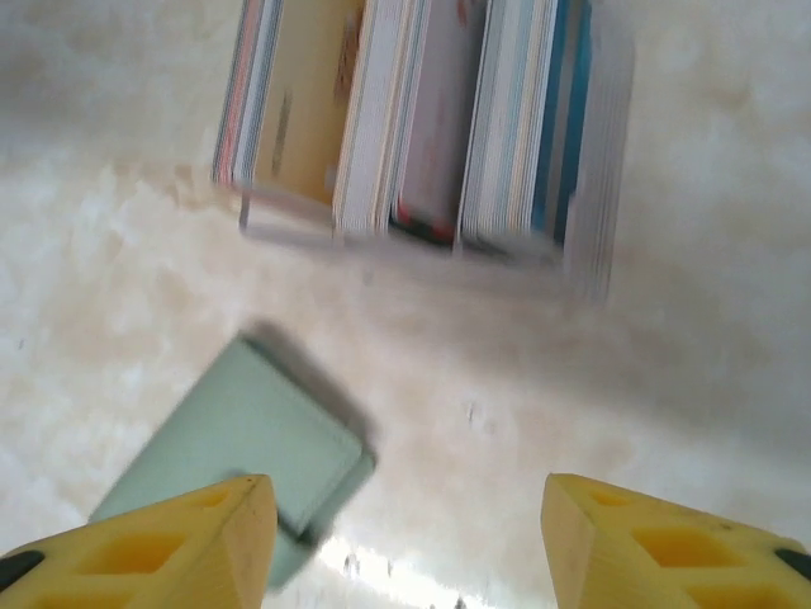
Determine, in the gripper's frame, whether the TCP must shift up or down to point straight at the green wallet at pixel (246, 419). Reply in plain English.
To aim directly at the green wallet at pixel (246, 419), the end effector must shift, in its own frame, down.
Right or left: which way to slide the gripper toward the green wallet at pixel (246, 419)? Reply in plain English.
Relative to the gripper, the green wallet at pixel (246, 419) is on the left.
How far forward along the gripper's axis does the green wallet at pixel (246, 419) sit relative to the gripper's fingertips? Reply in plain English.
For the fingertips to be even with the green wallet at pixel (246, 419), the arm must advance 92 millimeters.
